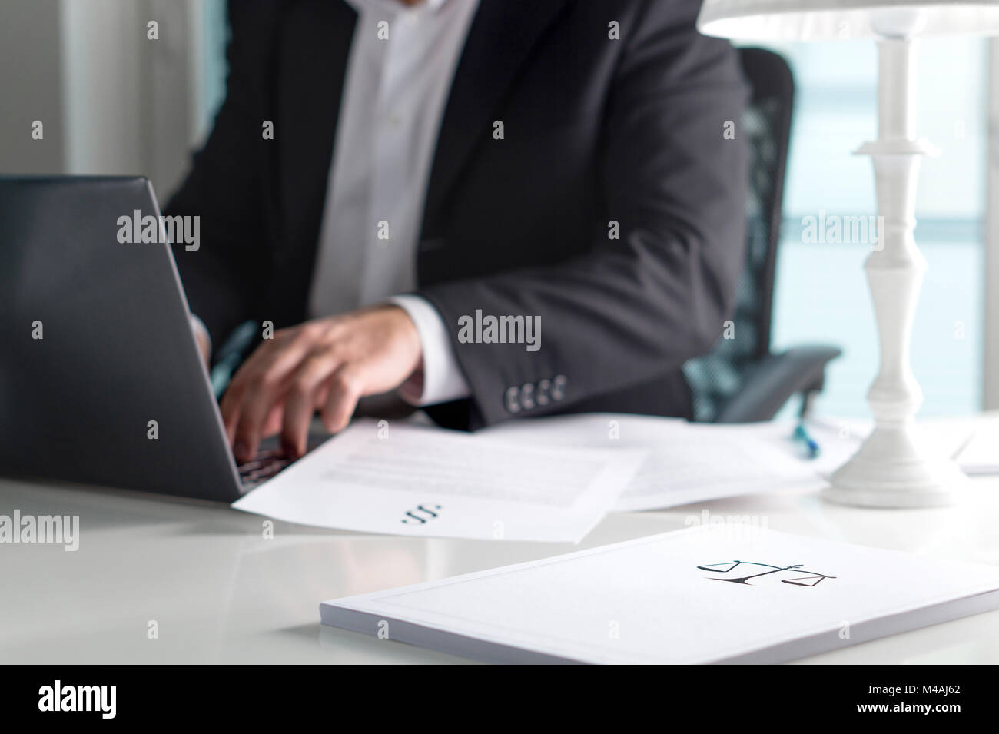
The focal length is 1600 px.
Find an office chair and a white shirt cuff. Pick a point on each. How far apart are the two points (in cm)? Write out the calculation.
Office chair: at (749, 353), depth ~ 181.1 cm
White shirt cuff: at (433, 357), depth ~ 128.0 cm
Gap in the image plane ~ 33.5 cm
Depth gap = 181.1 - 128.0 = 53.1 cm
Total distance = sqrt(gap in the image plane**2 + depth gap**2) = sqrt(33.5**2 + 53.1**2) = 62.8 cm
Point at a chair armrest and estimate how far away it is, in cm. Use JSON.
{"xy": [778, 383], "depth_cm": 154.8}
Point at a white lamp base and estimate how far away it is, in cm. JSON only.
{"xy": [895, 314], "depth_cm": 111.4}
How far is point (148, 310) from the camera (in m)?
1.01
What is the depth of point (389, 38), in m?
1.66
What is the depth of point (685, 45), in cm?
155.5
